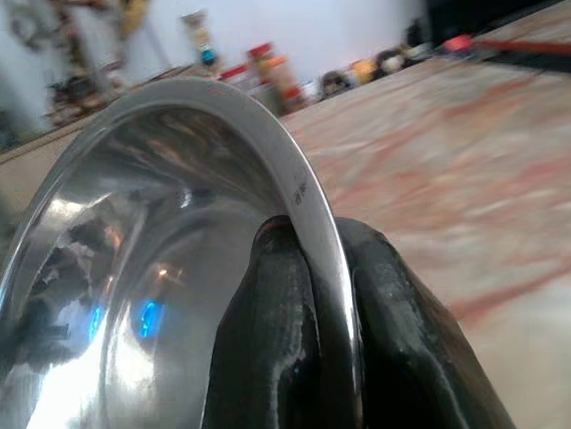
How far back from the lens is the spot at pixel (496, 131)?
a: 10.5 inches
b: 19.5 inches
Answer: b
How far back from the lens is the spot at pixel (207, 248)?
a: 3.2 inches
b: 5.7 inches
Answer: b
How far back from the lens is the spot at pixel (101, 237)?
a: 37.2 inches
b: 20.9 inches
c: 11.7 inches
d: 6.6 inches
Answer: d
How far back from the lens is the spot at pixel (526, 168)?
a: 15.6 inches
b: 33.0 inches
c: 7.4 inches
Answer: a
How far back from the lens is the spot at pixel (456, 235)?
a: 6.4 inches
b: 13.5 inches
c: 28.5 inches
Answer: b
